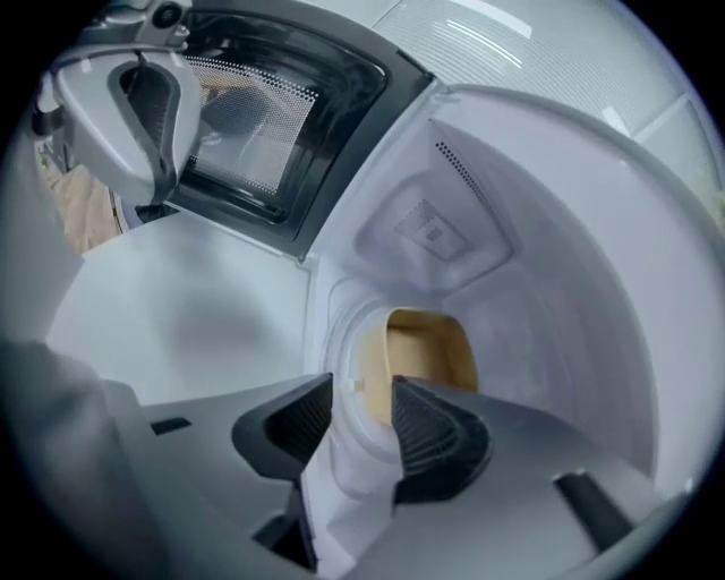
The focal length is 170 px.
<question>Which is further into the scene, the spot at pixel (488, 343) or the spot at pixel (326, 309)?</question>
<answer>the spot at pixel (488, 343)</answer>
<question>How much is the distance from the spot at pixel (520, 344) to the spot at pixel (437, 267)? Answer in cm.</question>
<answer>18.1cm</answer>
<question>Need depth of the spot at pixel (437, 267) from the camera. Answer in cm.</question>
<answer>28.0cm</answer>
<question>What's the distance from my viewpoint to the spot at pixel (385, 220)? Answer in cm.</question>
<answer>18.6cm</answer>
<question>How far away from the viewer does the spot at pixel (284, 407) sit? Answer in cm.</question>
<answer>6.0cm</answer>
<question>Tell me the distance between the camera and the spot at pixel (520, 344). Answer in cm.</question>
<answer>19.6cm</answer>
